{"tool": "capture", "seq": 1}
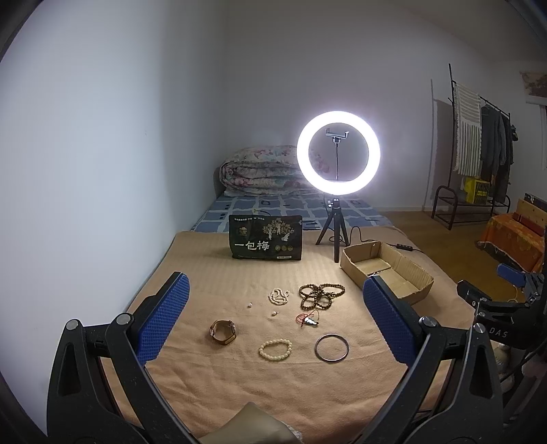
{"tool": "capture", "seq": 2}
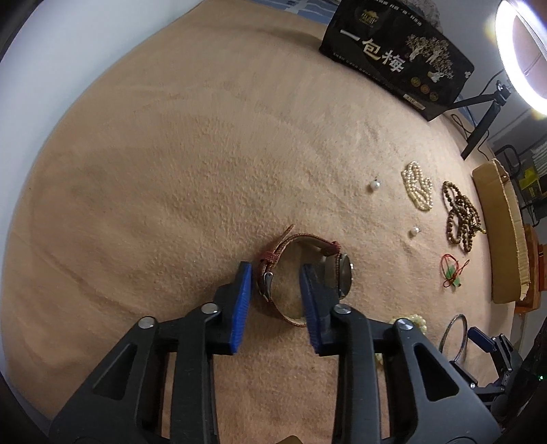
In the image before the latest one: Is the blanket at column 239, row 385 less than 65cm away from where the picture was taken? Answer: Yes.
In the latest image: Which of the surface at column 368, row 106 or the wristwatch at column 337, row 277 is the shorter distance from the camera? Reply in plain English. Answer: The wristwatch at column 337, row 277, by the look of it.
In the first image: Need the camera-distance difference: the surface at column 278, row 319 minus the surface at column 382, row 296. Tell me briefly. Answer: Close to 35.3cm.
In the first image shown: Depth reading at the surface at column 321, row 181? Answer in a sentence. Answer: Its depth is about 63.8cm.
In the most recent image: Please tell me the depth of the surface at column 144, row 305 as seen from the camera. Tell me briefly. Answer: Roughly 10.5cm.
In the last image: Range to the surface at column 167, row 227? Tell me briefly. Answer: Maybe 12.4cm.
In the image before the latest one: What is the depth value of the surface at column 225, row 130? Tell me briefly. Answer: Depth: 166.7cm.
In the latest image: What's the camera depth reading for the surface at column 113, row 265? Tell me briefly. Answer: 10.7cm, roughly.
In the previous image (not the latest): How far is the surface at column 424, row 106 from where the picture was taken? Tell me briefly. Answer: Roughly 160.4cm from the viewpoint.
